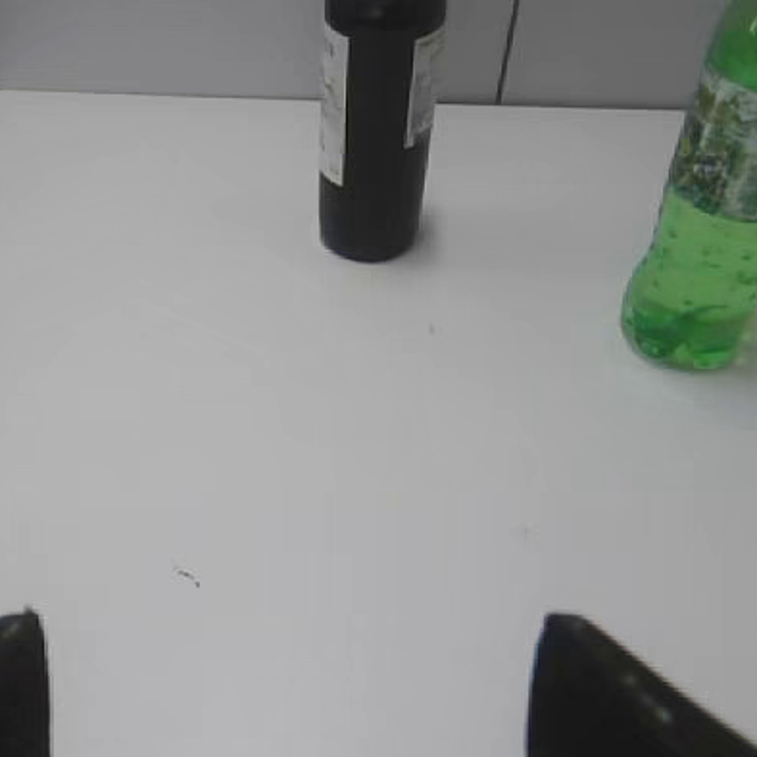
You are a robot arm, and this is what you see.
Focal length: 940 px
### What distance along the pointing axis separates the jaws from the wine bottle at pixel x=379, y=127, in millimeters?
387

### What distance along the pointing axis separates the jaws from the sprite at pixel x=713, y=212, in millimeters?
307

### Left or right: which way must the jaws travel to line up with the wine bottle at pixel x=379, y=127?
right

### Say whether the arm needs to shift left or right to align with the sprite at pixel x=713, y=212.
right

